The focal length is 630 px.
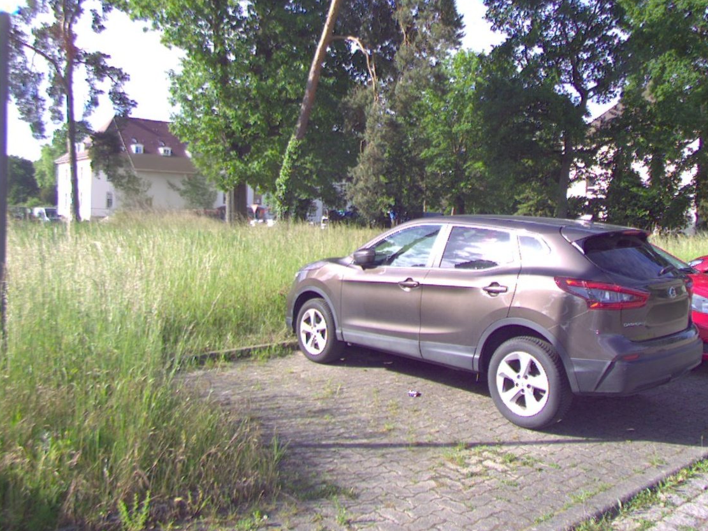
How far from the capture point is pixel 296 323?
7.22 m

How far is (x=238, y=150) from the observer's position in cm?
3291

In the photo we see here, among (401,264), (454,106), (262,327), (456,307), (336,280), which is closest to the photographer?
(456,307)

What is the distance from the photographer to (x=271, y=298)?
27.1ft

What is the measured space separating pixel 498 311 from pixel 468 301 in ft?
1.06

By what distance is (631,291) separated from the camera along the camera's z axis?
4584 millimetres

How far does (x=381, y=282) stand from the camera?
6063 millimetres

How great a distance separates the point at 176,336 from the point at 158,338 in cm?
19

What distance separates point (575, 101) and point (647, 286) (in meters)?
33.9

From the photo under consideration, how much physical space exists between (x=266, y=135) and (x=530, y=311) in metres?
30.2

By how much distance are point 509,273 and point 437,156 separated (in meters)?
56.0

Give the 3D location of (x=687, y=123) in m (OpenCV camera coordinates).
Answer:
(18.48, -7.55, 34.44)

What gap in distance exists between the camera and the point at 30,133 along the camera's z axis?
42.4 m

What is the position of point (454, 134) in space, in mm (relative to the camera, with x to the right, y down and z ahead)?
(8995, -11358, 56354)

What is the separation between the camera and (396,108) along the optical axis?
28.4 metres

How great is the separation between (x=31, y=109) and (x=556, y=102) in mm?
33619

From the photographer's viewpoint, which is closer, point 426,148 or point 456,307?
point 456,307

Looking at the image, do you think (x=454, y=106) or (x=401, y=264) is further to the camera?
(x=454, y=106)

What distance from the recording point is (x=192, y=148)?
109 ft

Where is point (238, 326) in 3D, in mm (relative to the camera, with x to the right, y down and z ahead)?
(-1384, 701, 7611)

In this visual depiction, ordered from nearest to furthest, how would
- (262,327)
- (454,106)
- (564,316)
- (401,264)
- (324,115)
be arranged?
(564,316), (401,264), (262,327), (324,115), (454,106)

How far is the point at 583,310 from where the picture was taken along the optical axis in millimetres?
4544

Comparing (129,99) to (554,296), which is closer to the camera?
(554,296)
